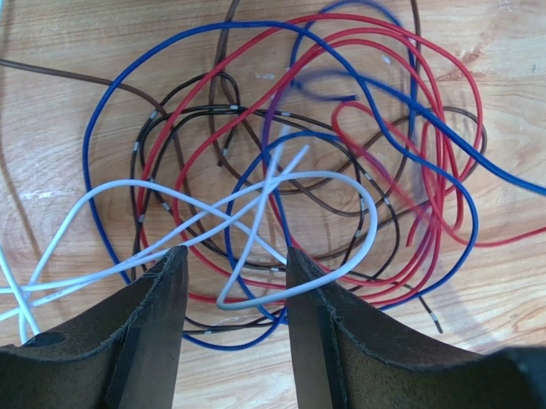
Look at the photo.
Which of pixel [48, 258] and pixel [391, 77] is at the front, depth-wise?
Pretty sure it's pixel [48, 258].
What depth does the camera see pixel [195, 30] at?
It's roughly 148 millimetres from the lens.
Find the depth of pixel [255, 259].
Estimated at 173 millimetres.
Estimate the camera's range to pixel [417, 291].
198 millimetres.
Estimate the true distance between pixel [285, 294] and pixel [195, 30].
It's about 94 millimetres.
depth of pixel [130, 214]
Around 154 millimetres.
